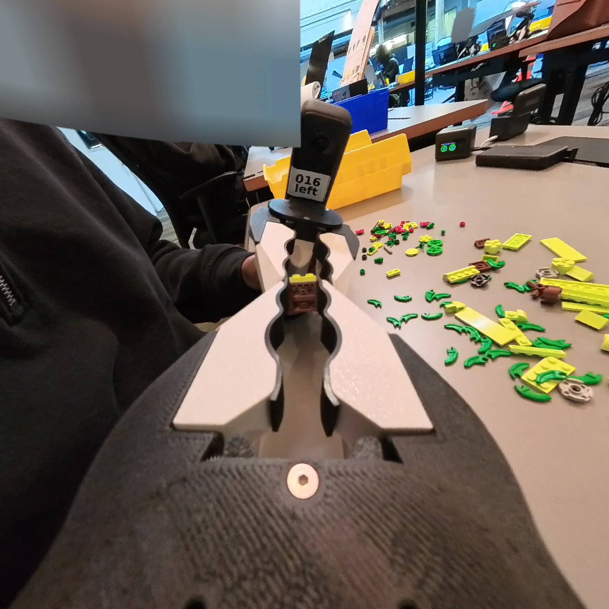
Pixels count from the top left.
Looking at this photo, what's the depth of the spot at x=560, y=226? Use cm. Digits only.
31.1
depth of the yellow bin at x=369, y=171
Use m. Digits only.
0.517
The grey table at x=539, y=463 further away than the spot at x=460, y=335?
No
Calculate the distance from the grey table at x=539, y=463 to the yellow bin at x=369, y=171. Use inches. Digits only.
20.3
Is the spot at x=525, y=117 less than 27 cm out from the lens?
No
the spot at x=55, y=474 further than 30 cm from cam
No
